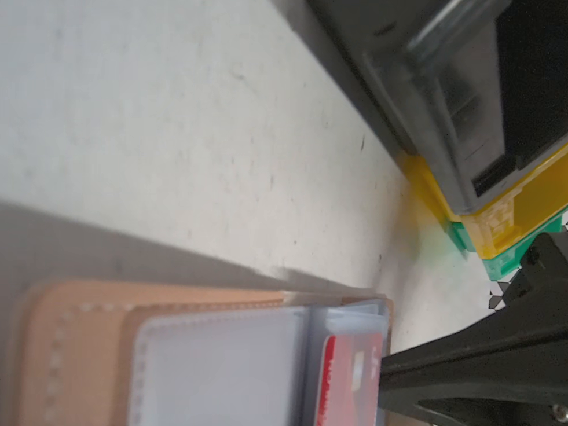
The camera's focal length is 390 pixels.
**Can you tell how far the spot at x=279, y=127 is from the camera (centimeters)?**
Estimated at 9.5 centimeters.

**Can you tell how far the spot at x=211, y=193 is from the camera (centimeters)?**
Estimated at 7.5 centimeters.

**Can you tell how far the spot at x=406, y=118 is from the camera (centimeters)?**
Estimated at 10.2 centimeters.

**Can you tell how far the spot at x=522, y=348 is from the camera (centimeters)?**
Estimated at 13.5 centimeters.

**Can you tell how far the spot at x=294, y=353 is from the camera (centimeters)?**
Estimated at 9.1 centimeters.

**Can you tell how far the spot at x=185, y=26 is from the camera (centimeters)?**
Estimated at 7.0 centimeters.

